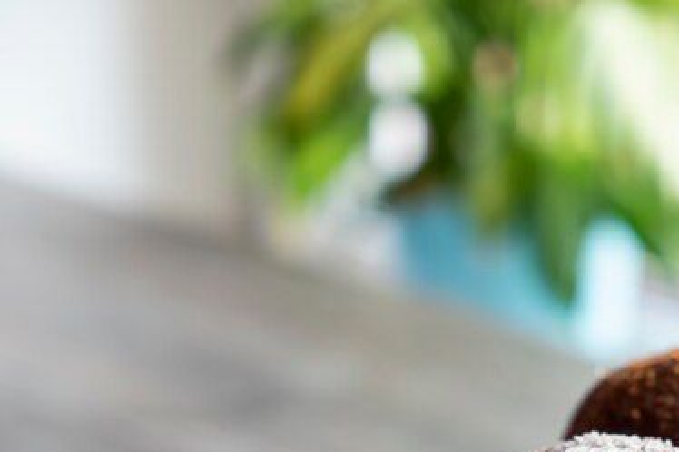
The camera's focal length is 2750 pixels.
Q1. Give me the depth of the blue flower pot at pixel 521,278. I need it in cm. Tell me briefly.
A1. Depth: 144cm.

